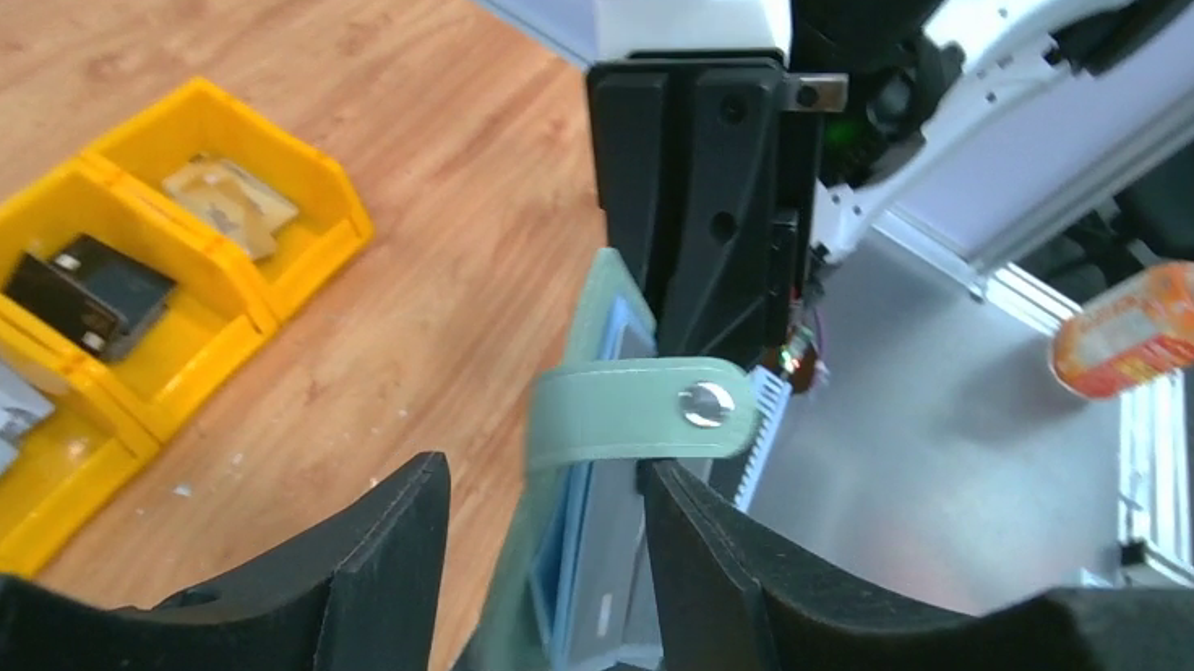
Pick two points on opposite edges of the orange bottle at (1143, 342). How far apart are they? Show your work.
Physical span ≈ 10.4 cm
Edges: (1120, 283), (1157, 377)
Span in the image = √((1157 - 1120)² + (377 - 283)²) = 101 px
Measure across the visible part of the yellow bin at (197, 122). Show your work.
Physical span ≈ 18.6 cm
Edges: (149, 109), (340, 268)
Span in the image = √((340 - 149)² + (268 - 109)²) = 249 px
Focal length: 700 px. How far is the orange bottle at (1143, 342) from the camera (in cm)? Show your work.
Distance = focal length × physical span / span in the image = 700 × 10.4 / 101 = 72.1 cm
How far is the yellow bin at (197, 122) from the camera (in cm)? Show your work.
Distance = focal length × physical span / span in the image = 700 × 18.6 / 249 = 52.3 cm
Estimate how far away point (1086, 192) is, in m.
0.719
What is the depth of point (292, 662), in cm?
6.2
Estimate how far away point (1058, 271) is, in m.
2.156
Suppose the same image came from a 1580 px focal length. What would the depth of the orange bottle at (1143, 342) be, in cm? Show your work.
Distance = focal length × physical span / span in the image = 1580 × 10.4 / 101 = 162.7 cm
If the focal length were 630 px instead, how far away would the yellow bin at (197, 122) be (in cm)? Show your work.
Distance = focal length × physical span / span in the image = 630 × 18.6 / 249 = 47.1 cm
